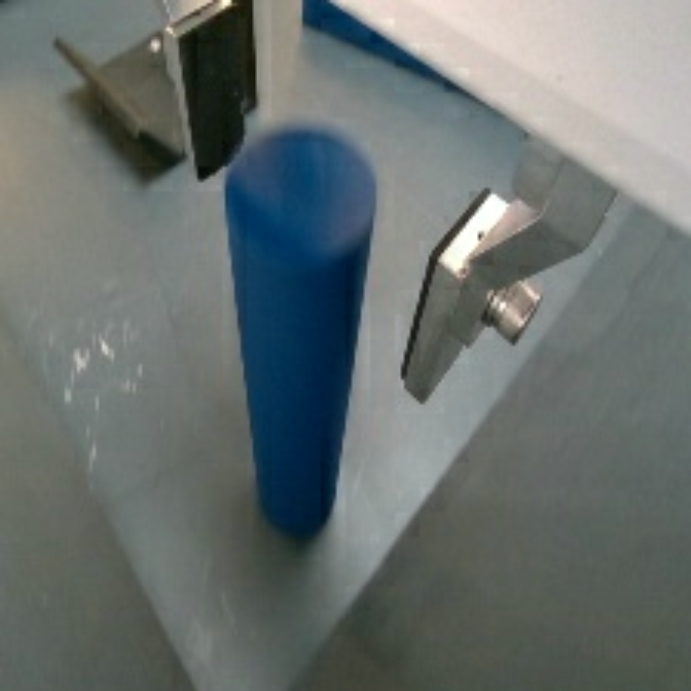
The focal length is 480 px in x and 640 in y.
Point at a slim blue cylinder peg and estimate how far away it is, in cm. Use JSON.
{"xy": [300, 205], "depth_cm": 12.2}
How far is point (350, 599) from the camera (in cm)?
22.3
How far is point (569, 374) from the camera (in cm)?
23.7
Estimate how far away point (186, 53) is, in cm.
12.6
